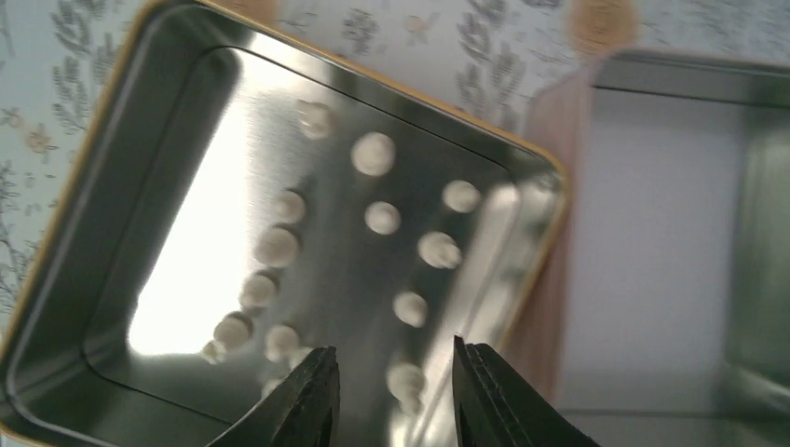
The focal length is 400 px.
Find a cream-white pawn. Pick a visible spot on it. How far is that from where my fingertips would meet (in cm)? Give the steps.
Where the fingertips would meet: pixel (404, 369), depth ≈ 9.5 cm
Cream-white pawn: pixel (280, 337), depth ≈ 20.2 cm
Forward = object depth − fingertip depth = 20.2 − 9.5 = 10.7 cm
Right of the fingertips ≈ -6.1 cm
Down from the fingertips ≈ 2.2 cm
Total distance = √(forward² + right² + down²) = √(10.7² + (-6.1)² + 2.2²) = 12.5 cm
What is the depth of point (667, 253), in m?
0.230
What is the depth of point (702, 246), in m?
0.232
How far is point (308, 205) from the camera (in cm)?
20.6
